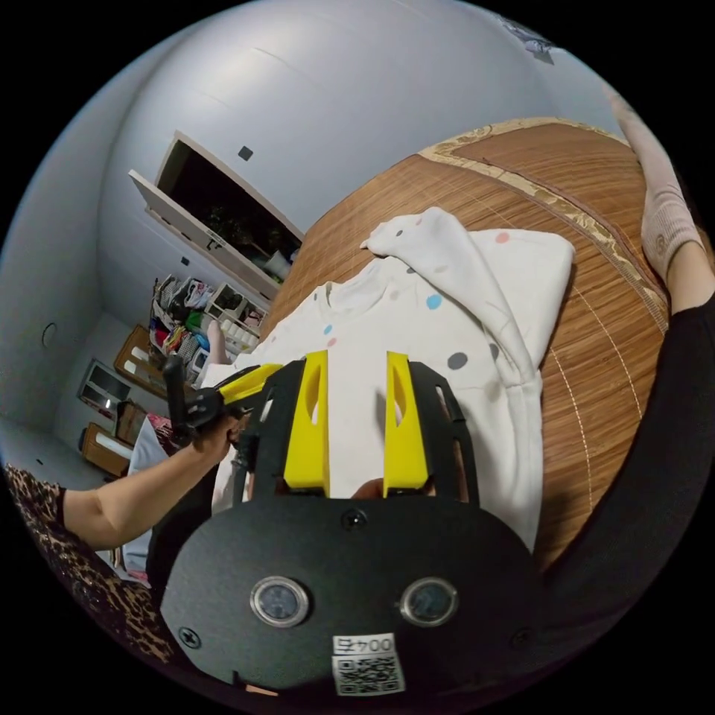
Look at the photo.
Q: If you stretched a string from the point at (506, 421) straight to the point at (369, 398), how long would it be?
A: approx 16.9 centimetres
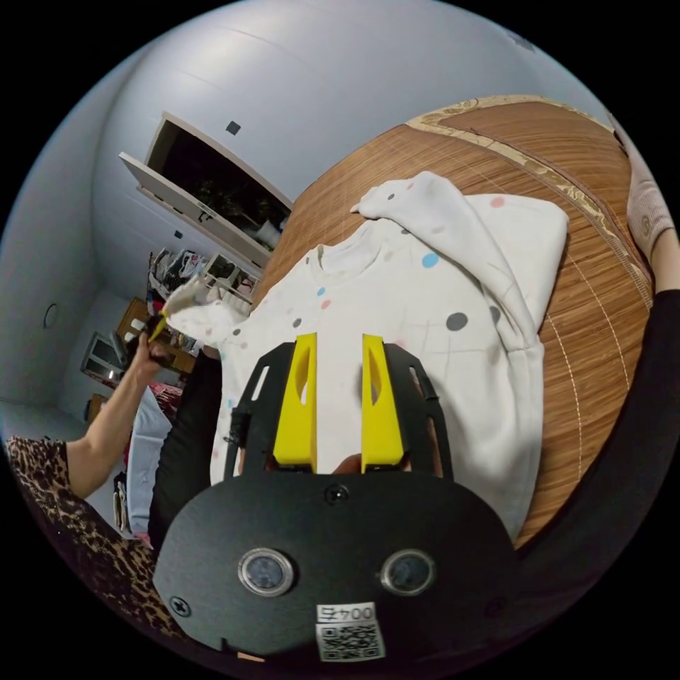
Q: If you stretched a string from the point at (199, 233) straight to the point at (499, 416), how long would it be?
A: approx 325.6 centimetres
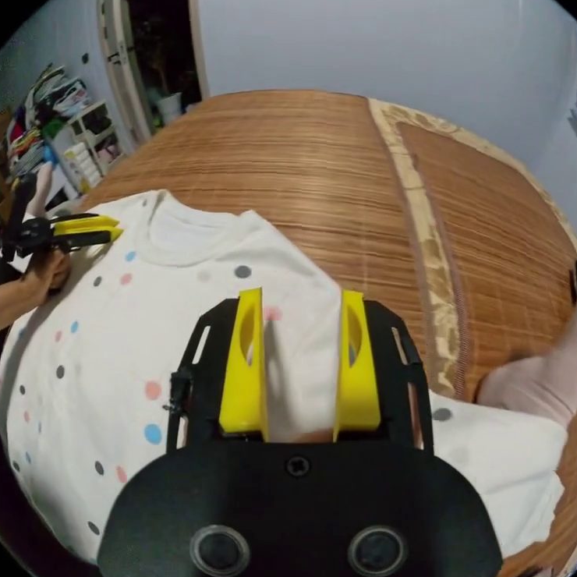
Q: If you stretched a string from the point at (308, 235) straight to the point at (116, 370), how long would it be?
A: approx 34.0 centimetres
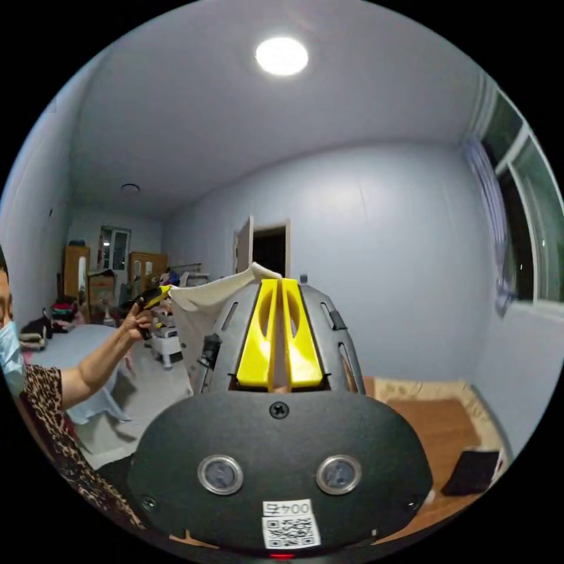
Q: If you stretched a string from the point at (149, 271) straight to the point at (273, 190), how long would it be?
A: approx 411.4 centimetres
